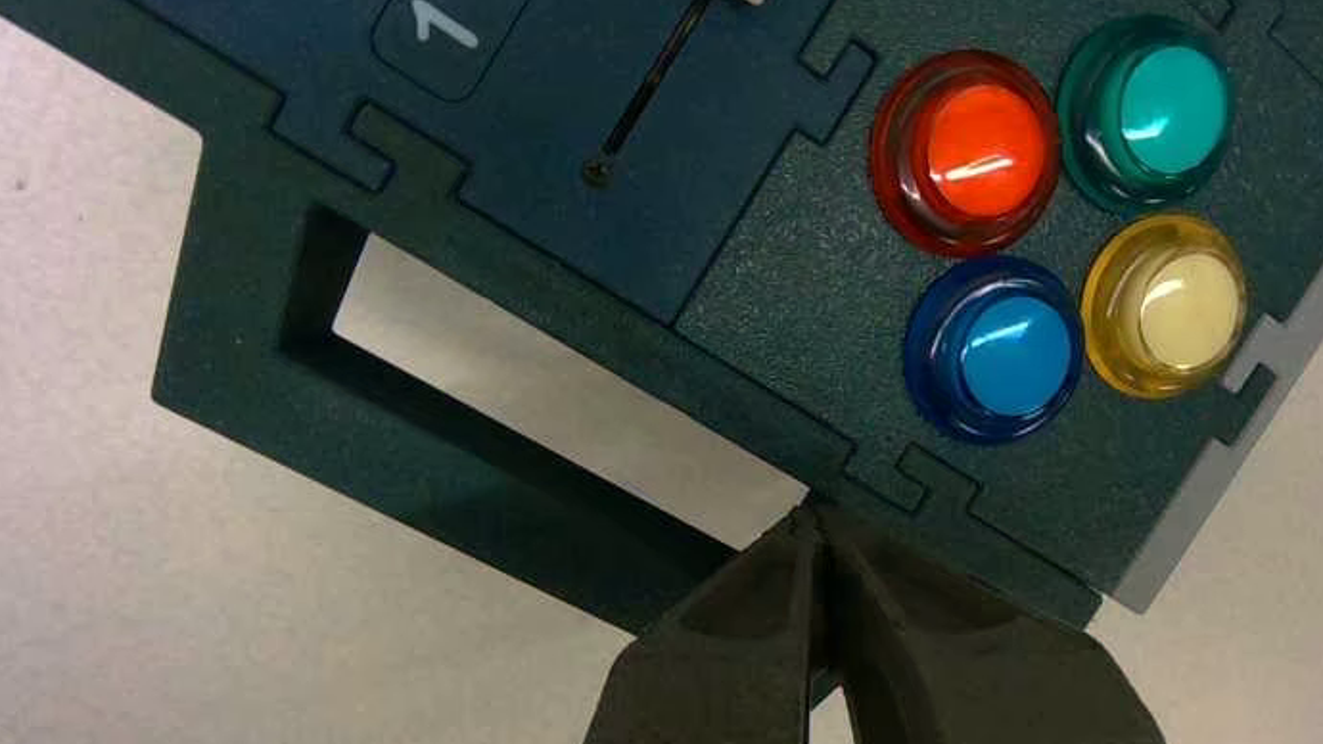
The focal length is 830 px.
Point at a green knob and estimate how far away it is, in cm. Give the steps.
Position in the image: (1147, 81)
Edges: (1062, 121), (1232, 103)
Size in the image = sqrt((1232 - 1062)^2 + (121 - 103)^2) = 171 px
Actual size ≈ 2.8 cm
Depth = focal length * actual size / size in the image = 830 * 2.8 / 171 = 13.6 cm
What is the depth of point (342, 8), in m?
0.115
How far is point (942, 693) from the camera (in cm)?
7.6
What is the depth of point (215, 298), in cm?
12.1
